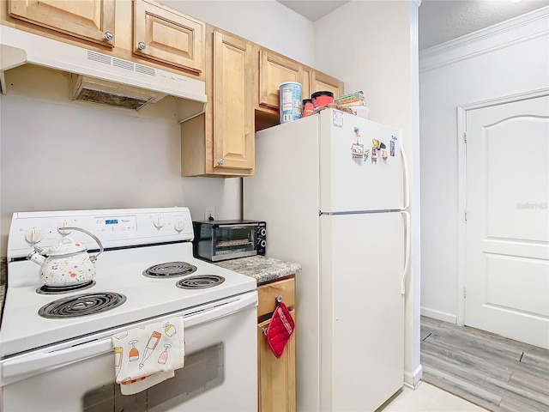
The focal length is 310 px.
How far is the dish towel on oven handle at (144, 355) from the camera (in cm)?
90.0
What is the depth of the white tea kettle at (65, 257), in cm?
113.9
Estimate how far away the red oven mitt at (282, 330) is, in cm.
145.1
